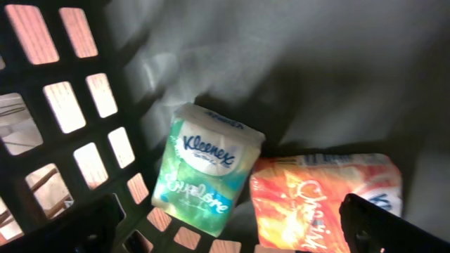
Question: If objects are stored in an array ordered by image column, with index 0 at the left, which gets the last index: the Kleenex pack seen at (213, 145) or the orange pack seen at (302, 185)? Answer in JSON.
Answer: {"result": "the orange pack"}

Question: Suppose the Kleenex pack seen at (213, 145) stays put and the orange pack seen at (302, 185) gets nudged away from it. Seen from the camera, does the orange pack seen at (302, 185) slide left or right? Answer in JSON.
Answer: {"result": "right"}

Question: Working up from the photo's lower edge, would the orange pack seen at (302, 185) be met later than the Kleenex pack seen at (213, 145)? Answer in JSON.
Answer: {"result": "no"}

